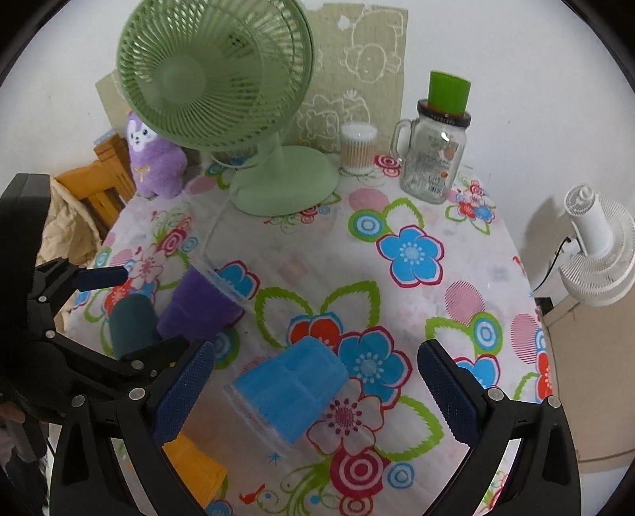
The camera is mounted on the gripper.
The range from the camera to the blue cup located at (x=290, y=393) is 14.6 centimetres.
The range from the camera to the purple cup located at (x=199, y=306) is 19.2 centimetres.
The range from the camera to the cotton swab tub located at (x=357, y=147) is 32.6 centimetres.
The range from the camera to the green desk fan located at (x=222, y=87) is 14.8 centimetres.
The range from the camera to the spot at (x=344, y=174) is 37.0 centimetres.
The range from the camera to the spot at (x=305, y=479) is 15.2 centimetres.
